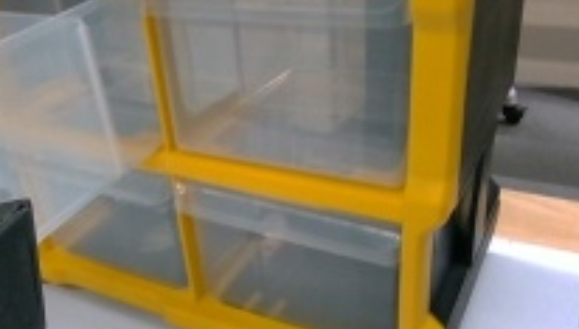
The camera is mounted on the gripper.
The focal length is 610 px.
Tell which is farther away: point (9,49) or point (212,291).
point (212,291)
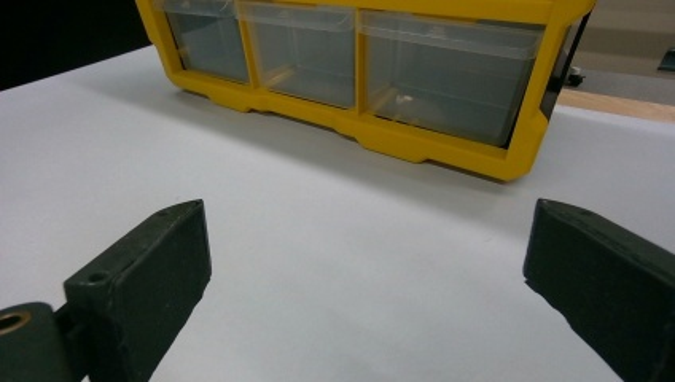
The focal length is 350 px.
Tell which is farther away: point (626,37) or point (183,343).
point (626,37)
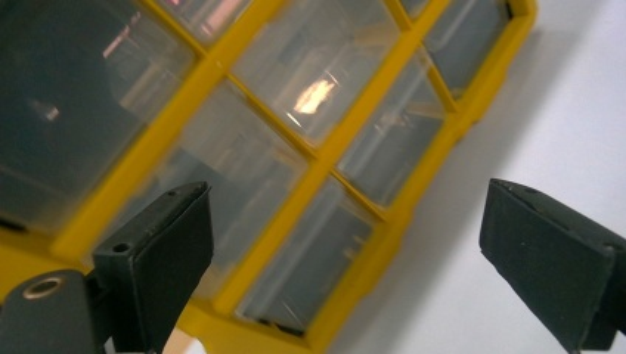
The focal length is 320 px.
Tell which is farther away: point (285,252) or point (176,90).
point (285,252)
